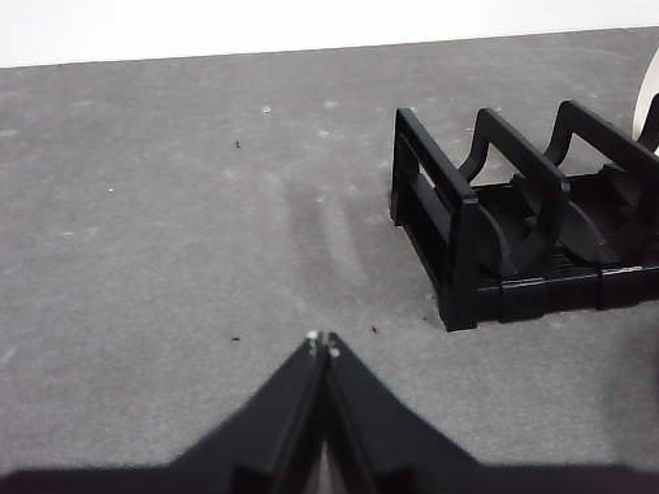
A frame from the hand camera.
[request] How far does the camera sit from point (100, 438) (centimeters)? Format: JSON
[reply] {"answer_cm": 25.7}
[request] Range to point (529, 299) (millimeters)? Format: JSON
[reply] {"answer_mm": 309}
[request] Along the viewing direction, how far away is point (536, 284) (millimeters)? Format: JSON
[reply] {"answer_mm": 306}
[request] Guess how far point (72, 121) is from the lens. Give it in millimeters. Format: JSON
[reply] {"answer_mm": 555}
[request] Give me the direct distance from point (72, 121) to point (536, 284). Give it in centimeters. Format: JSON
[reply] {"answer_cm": 45.0}
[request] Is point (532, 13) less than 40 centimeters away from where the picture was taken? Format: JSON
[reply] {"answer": false}
